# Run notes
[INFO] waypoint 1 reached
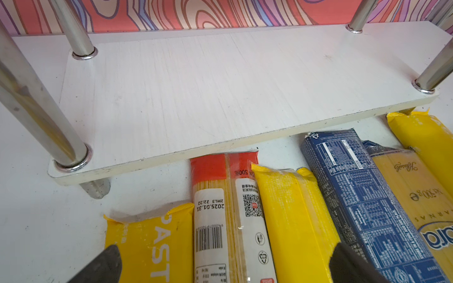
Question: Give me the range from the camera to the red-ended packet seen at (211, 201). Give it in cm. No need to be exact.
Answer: 23 cm

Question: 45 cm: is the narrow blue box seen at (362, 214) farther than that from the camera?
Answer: no

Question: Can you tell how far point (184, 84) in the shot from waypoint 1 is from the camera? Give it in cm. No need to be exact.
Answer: 27 cm

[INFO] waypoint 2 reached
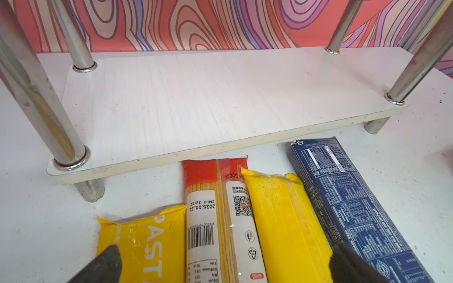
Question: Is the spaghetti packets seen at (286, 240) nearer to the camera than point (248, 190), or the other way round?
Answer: the spaghetti packets seen at (286, 240)

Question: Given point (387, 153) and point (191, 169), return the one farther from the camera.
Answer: point (387, 153)

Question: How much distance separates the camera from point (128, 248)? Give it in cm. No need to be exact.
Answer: 20 cm

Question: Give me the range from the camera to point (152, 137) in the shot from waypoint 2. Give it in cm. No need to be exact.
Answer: 24 cm

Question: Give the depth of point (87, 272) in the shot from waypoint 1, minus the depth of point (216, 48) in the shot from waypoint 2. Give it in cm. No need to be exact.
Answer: -49 cm

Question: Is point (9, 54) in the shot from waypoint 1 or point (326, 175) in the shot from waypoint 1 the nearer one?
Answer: point (9, 54) in the shot from waypoint 1

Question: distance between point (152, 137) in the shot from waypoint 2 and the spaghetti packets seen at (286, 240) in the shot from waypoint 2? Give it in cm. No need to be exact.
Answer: 17 cm

